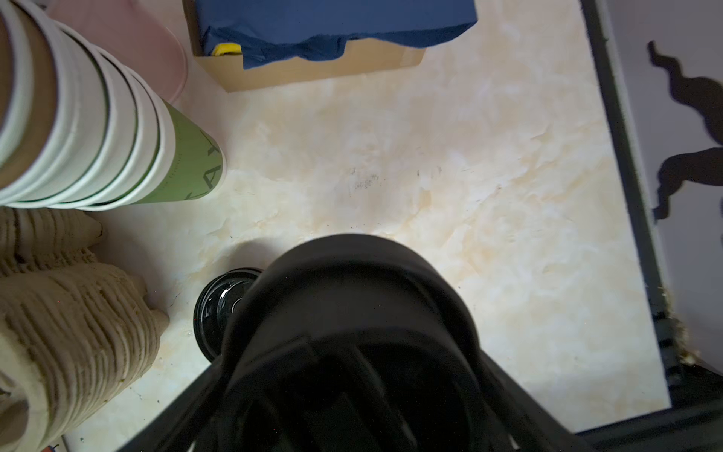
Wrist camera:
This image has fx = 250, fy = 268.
In this image, the box at [370, 55] sits on the gripper's right.
The box at [370, 55] has a depth from the camera of 9 inches.
